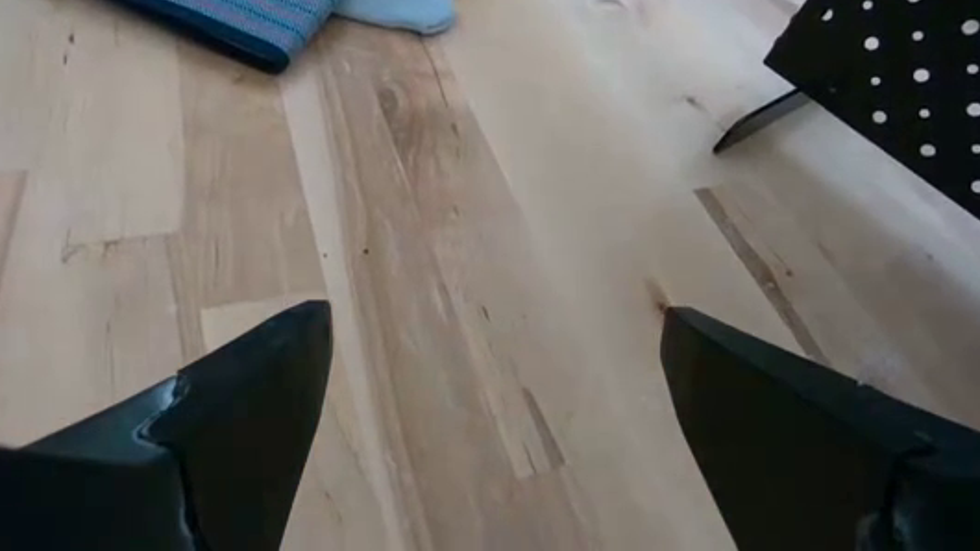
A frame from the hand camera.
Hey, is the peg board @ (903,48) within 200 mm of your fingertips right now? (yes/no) No
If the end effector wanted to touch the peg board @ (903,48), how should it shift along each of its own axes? Right 203 mm, up 34 mm, forward 190 mm
